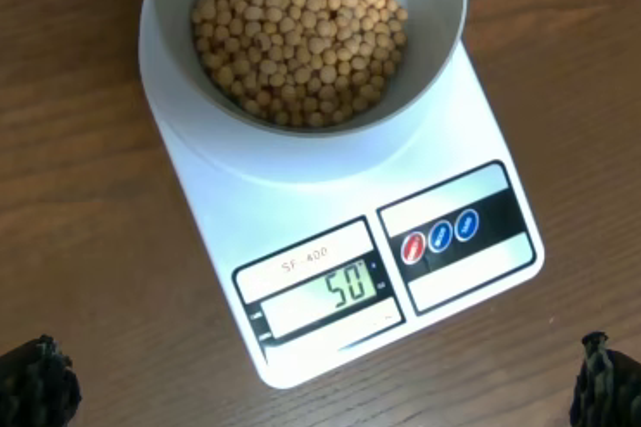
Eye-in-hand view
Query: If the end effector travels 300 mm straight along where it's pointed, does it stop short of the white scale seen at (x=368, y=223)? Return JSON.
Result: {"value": false}
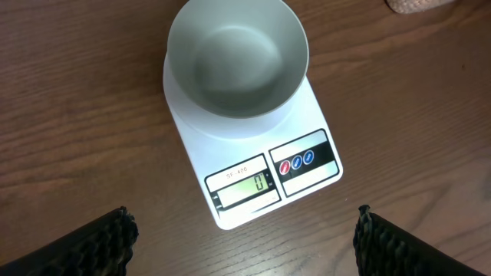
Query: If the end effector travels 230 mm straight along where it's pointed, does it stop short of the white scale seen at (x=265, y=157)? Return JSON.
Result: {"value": false}
